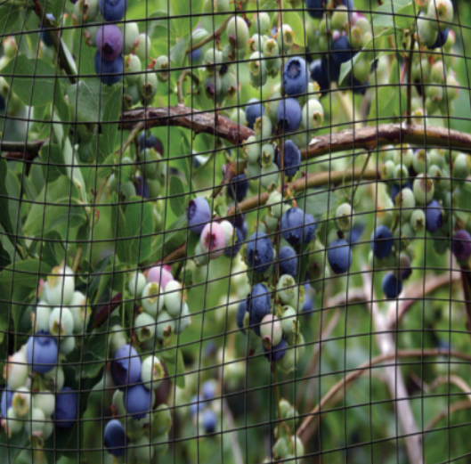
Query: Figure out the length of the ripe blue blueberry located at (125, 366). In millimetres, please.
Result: 16 mm
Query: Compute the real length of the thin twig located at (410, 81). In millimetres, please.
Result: 37 mm
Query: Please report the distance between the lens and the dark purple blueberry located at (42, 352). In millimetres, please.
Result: 411 mm
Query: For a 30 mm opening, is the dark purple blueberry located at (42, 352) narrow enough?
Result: Yep
